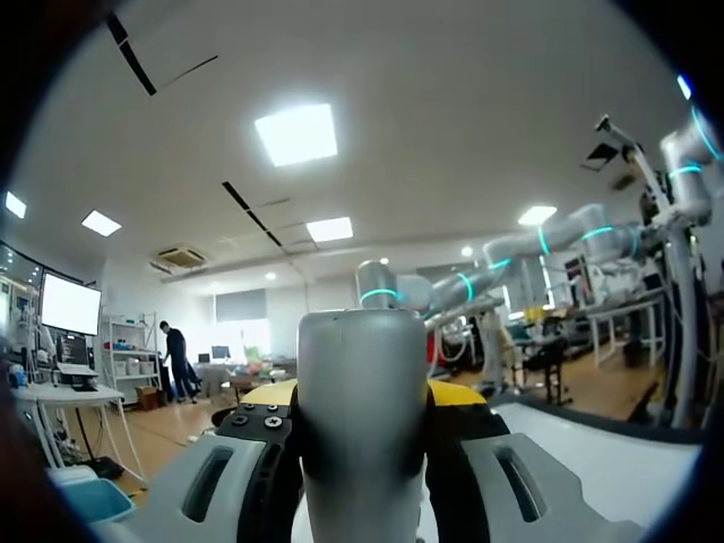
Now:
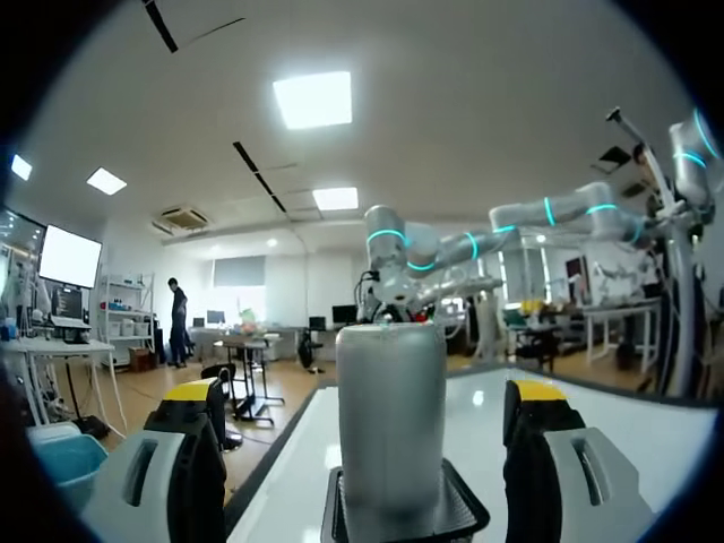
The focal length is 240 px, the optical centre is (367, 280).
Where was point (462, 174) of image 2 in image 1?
[452, 193]
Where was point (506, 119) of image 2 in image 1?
[491, 133]
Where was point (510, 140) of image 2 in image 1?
[498, 154]
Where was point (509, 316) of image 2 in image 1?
[513, 331]
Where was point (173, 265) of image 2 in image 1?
[174, 302]
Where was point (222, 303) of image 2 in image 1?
[226, 338]
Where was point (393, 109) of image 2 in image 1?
[377, 136]
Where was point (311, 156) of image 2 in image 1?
[301, 190]
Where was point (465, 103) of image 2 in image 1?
[449, 122]
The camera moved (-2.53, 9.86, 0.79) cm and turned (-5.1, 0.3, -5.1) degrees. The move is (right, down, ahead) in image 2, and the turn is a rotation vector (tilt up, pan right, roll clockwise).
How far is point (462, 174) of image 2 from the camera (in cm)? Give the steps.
Match in image 1: (452, 193)
Lens distortion: too large to triangulate
Depth ~ 275.4 cm
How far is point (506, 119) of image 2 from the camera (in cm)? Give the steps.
Match in image 1: (491, 133)
Lens distortion: too large to triangulate
Depth ~ 164.4 cm
